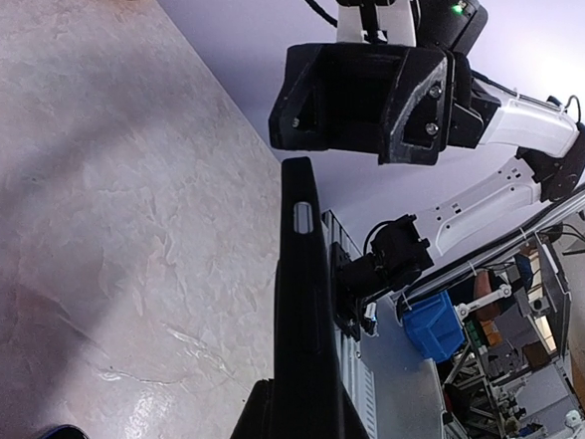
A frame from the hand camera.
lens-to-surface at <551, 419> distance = 2397 mm
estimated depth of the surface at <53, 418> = 120 mm
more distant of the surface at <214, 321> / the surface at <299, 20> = The surface at <299, 20>
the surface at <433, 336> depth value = 753 mm
